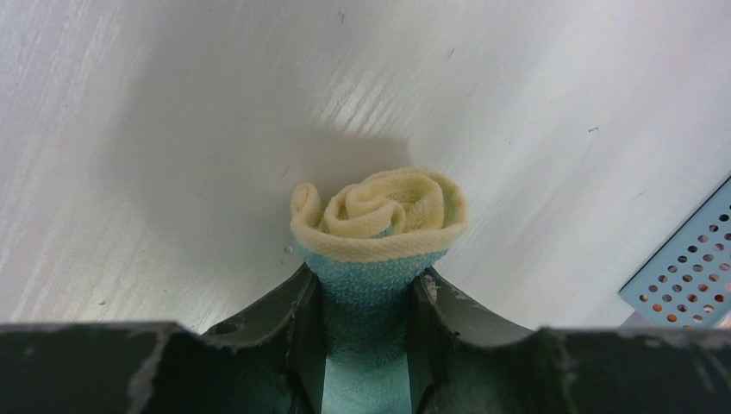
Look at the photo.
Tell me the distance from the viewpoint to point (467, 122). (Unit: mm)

Approximately 150 mm.

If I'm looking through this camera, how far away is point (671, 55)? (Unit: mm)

201 mm.

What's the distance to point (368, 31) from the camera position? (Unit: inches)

Somewhere near 4.2 in.

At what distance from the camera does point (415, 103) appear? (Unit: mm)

I'd say 130 mm.

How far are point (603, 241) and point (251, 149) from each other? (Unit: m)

Looks like 0.318 m.

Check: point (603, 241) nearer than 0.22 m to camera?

No.

